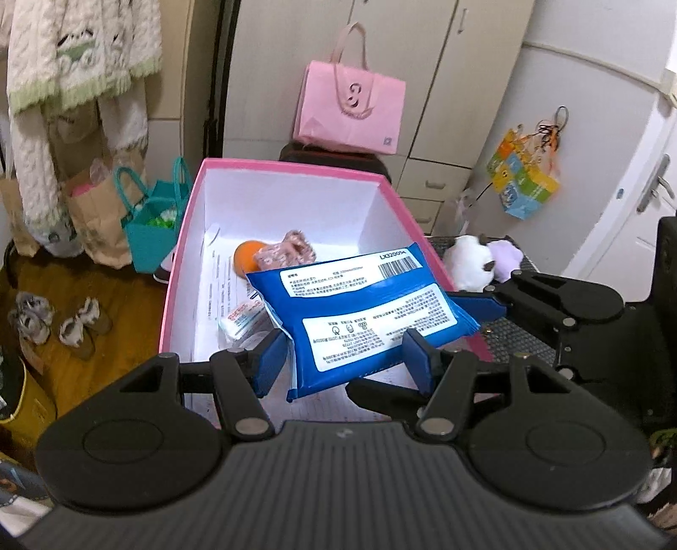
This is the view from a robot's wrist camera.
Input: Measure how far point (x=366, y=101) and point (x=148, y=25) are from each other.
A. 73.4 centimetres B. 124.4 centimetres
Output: A. 73.4 centimetres
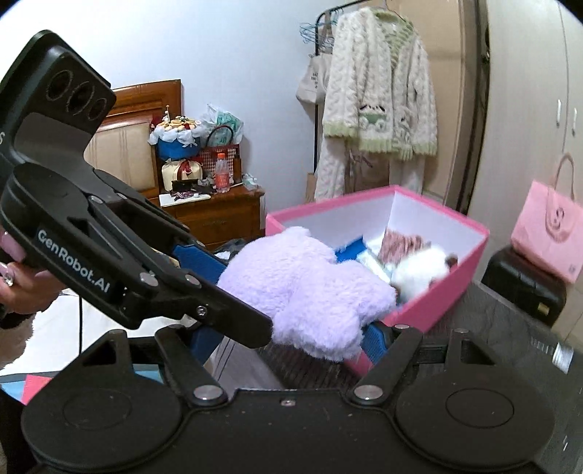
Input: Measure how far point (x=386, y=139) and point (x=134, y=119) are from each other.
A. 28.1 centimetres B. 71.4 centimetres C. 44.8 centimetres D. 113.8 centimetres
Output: D. 113.8 centimetres
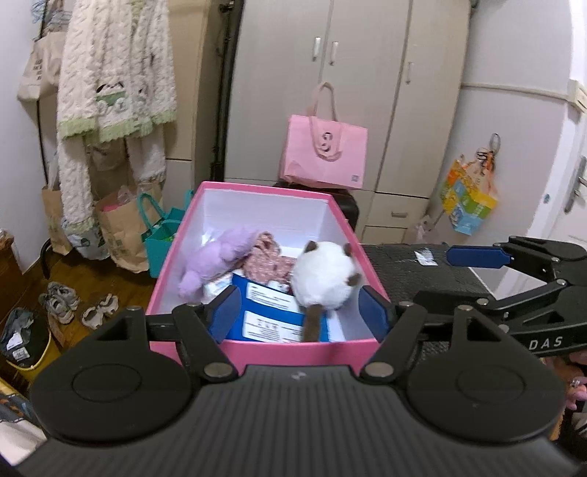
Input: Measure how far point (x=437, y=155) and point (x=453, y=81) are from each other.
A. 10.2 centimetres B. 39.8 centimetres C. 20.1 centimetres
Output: B. 39.8 centimetres
